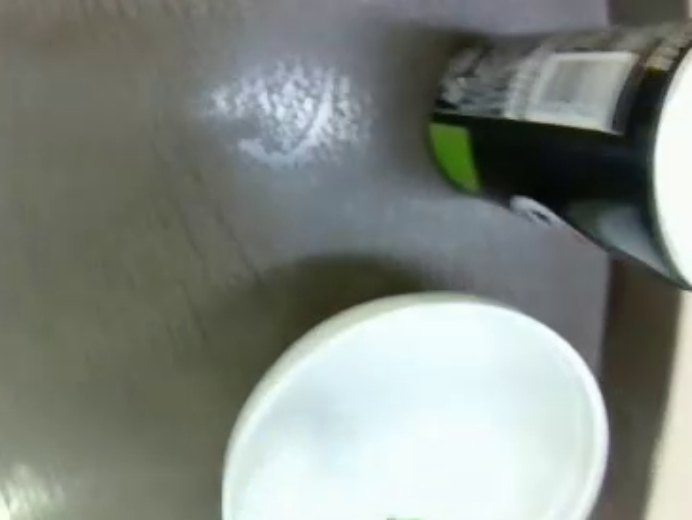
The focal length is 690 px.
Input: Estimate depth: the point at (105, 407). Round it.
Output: 22 centimeters
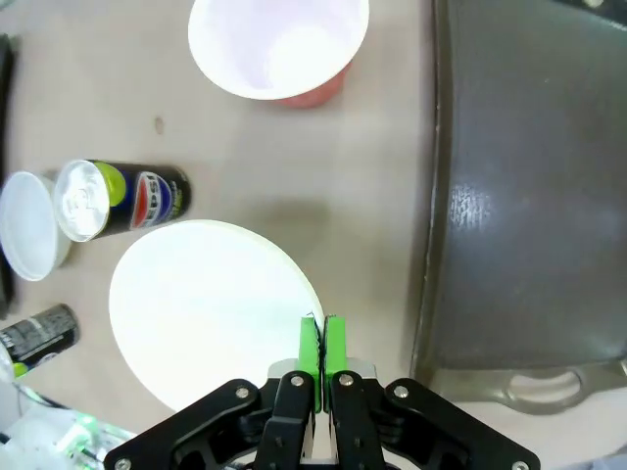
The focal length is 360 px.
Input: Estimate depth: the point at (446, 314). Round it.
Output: 28 centimeters
